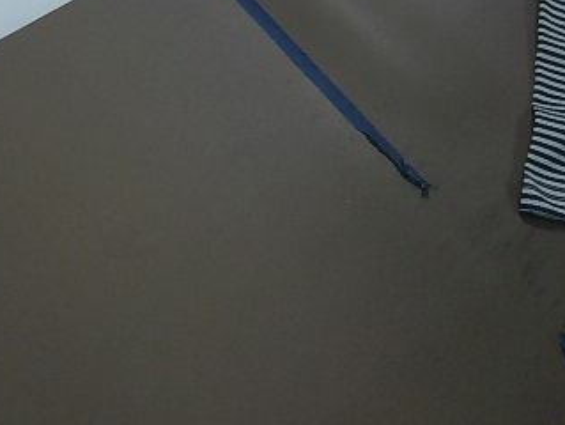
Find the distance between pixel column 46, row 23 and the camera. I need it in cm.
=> 54.6 centimeters
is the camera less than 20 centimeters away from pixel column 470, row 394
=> No
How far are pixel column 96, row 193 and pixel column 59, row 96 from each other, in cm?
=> 7.7 centimeters
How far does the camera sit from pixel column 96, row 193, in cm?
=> 49.6 centimeters
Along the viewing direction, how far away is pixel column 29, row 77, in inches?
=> 20.8 inches
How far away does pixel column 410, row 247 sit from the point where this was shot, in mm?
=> 490 millimeters
